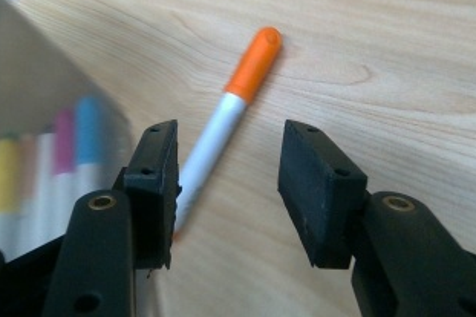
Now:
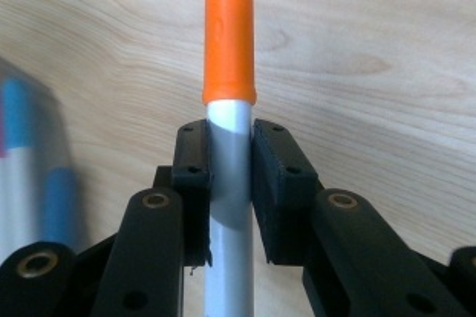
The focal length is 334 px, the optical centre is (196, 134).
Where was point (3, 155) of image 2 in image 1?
[72, 170]
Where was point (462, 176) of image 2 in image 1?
out of view
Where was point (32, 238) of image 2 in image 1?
hidden
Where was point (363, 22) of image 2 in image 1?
[456, 60]
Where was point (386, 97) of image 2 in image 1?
out of view
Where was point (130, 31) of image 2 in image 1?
[205, 59]
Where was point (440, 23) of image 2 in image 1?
out of view
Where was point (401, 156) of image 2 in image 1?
out of view
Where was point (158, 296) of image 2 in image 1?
on the gripper
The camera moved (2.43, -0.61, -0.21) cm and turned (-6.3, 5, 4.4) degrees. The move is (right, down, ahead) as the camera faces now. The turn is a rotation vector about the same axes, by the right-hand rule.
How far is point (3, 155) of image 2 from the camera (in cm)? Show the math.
Match in image 1: (72, 170)
Lens distortion: small
Corrected for the turn = (72, 170) rotated by (6.3, -5, -4.4) degrees = (41, 145)
Shift in x = 41 − 3 = 38 px
Pixels from centre = 41 − 196 = -155 px
Depth = (focal length × move right − pixels from centre × move ahead) ÷ shift = (334 × 2.43 − (-155) × (-0.21)) ÷ 38 = (811.62 − 32.55) ÷ 38 = 779.07 ÷ 38 = 20.5 cm
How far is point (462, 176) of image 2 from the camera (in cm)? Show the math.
Match in image 1: out of view, so can't triangulate
Depth ≈ 14.3 cm
